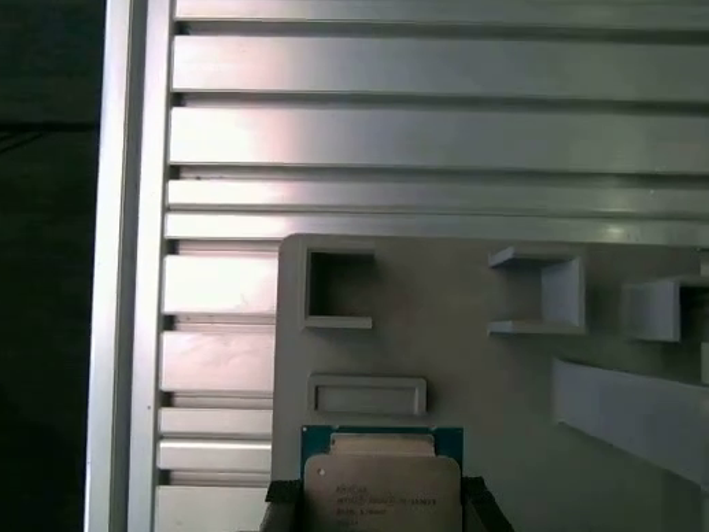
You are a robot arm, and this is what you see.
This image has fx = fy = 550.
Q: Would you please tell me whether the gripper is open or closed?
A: Closed around an object
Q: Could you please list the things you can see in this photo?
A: A CPU, dark gripper fingers, a grey plate with raised holders, and a slotted metal surface are in view.
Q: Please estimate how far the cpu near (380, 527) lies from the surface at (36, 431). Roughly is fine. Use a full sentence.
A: The estimated distance from the surface at (36, 431) to the cpu near (380, 527) is 119 cm.
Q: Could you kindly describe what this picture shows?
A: The picture shows a gripper holding a computer processor over a grey plate with raised holders, which rests on a slotted metal surface beside a dark area.
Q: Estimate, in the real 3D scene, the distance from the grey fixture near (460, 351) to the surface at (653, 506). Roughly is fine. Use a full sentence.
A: The straight-line distance between the grey fixture near (460, 351) and the surface at (653, 506) is 13 cm.
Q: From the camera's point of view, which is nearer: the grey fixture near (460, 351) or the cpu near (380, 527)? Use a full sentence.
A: Of the grey fixture near (460, 351) and the cpu near (380, 527), the shallower in depth is the cpu.
